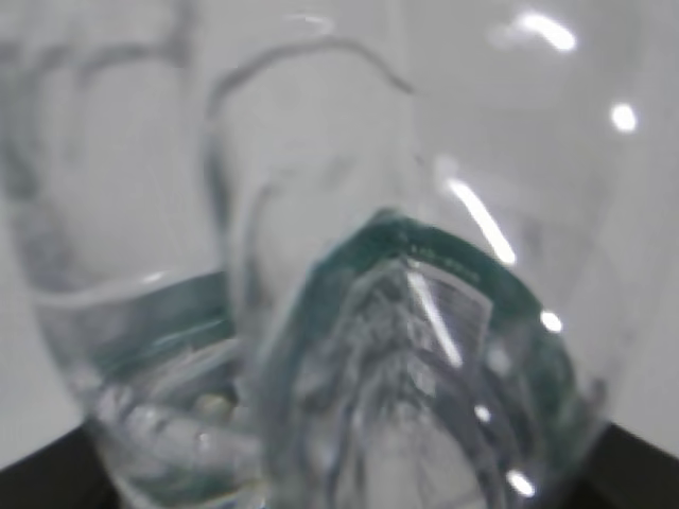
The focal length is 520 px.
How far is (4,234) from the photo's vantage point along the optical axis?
0.252 m

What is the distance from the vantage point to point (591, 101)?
0.382m

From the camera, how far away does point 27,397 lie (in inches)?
10.83

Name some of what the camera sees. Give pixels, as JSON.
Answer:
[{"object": "ribbed bottle", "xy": [403, 319]}]

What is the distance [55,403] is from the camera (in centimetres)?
29.4
